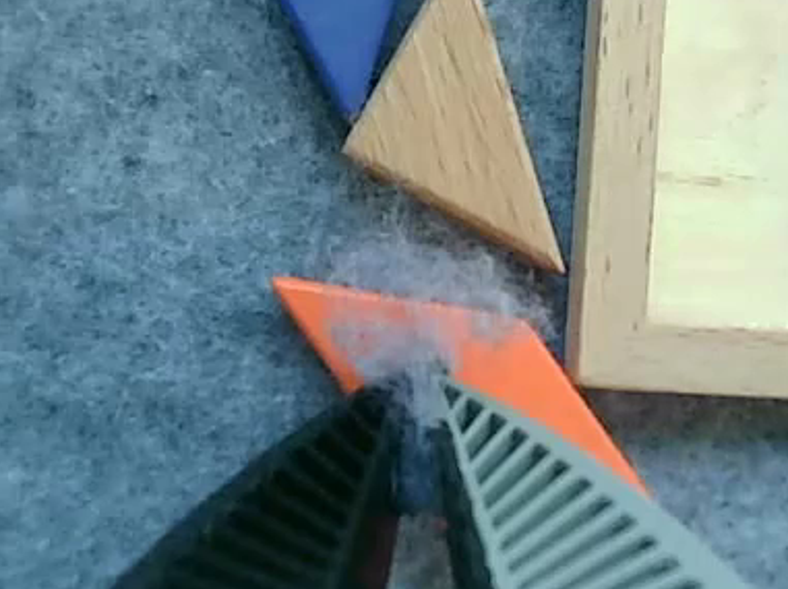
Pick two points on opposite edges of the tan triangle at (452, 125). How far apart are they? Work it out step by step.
Physical span ≈ 2.3 cm
Opposite edges: (350, 157), (514, 106)
Span in the image = √((514 - 350)² + (157 - 106)²) = 172 px
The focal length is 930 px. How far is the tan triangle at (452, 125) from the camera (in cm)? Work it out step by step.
Depth = focal length × physical span / span in the image = 930 × 2.3 / 172 = 12.4 cm
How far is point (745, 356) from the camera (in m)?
0.128
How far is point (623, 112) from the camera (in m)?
0.128
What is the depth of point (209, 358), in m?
0.127
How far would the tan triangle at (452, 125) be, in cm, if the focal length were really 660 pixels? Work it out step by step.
Depth = focal length × physical span / span in the image = 660 × 2.3 / 172 = 8.8 cm
